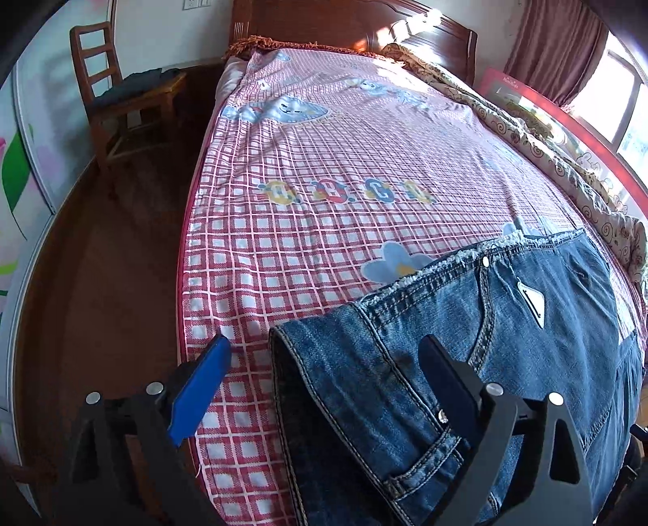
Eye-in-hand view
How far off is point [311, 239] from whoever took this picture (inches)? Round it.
6 inches

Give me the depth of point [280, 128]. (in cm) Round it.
27 centimeters

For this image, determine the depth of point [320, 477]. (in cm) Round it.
8 centimeters

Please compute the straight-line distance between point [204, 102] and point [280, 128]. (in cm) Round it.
95 centimeters

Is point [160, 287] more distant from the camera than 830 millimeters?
No

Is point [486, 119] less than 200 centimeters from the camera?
Yes

